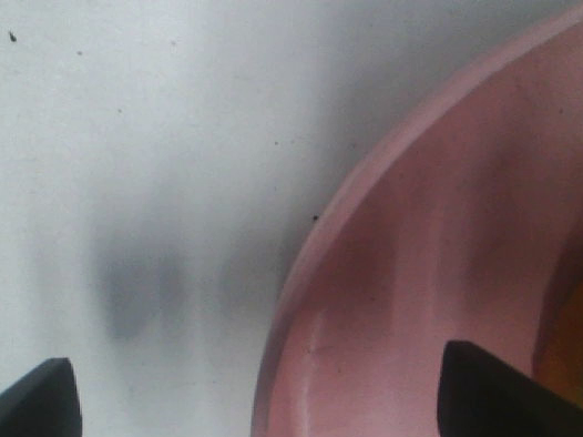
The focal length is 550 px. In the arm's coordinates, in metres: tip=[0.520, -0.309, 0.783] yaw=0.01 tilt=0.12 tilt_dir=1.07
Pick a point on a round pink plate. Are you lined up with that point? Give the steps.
Round pink plate: pixel (284, 301)
Going straight down, the gripper lands at: (244, 358)
Offset right in the picture ≈ 0.009 m
Offset up in the picture ≈ 0.015 m
Picture right, in the arm's axes = (cos(yaw), sin(yaw)) = (cos(0.01), sin(0.01)) = (1.000, 0.010)
Picture up, in the arm's axes = (-sin(yaw), cos(yaw)) = (-0.010, 1.000)
Move = offset right × picture right + offset up × picture up = 0.009 × (1.000, 0.010) + 0.015 × (-0.010, 1.000) = (0.009, 0.015) m
Goal = tip + move = (0.520, -0.309) + (0.009, 0.015) = (0.529, -0.294) m
Distance to move = √(0.009² + 0.015²) = 0.017 m
Lined up (within 0.02 m)? 0.017 < 0.02, so yes
